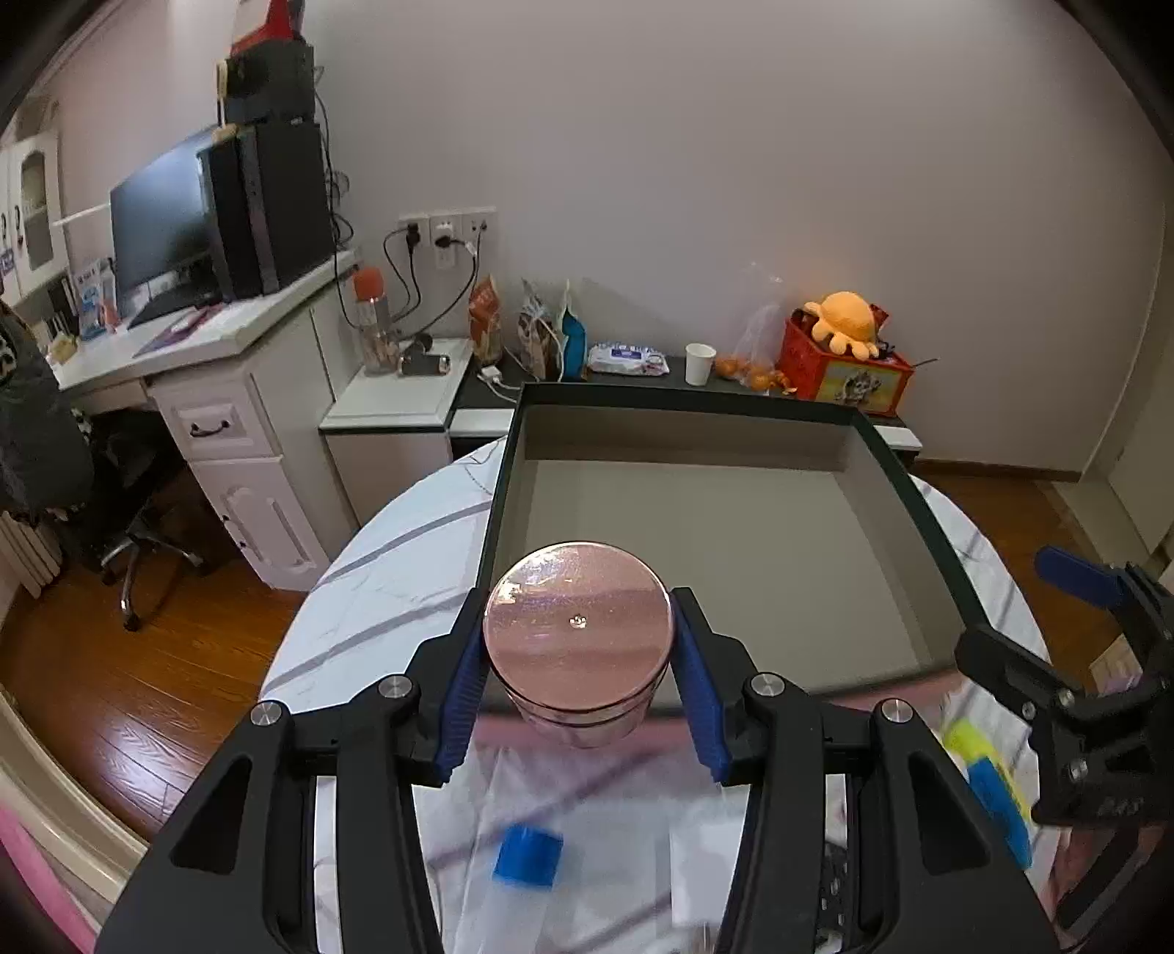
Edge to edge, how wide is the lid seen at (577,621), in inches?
1.8 inches
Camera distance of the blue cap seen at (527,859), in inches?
5.2 inches
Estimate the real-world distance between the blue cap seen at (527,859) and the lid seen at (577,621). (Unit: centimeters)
12.2 centimeters
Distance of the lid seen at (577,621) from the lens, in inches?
4.1 inches
